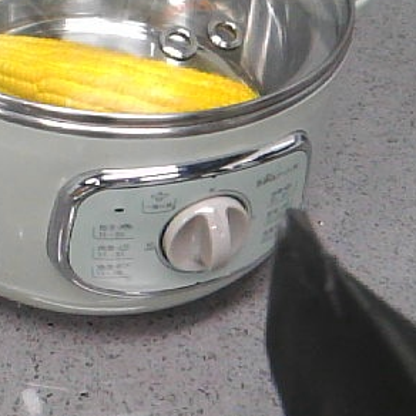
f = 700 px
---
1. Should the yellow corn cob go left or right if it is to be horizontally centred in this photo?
Right
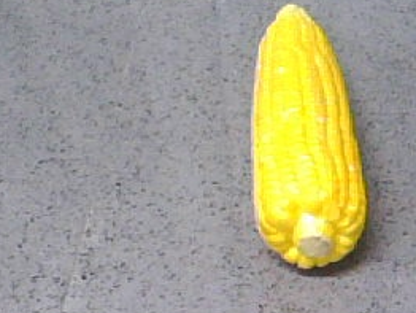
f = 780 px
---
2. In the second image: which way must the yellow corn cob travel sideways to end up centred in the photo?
Left
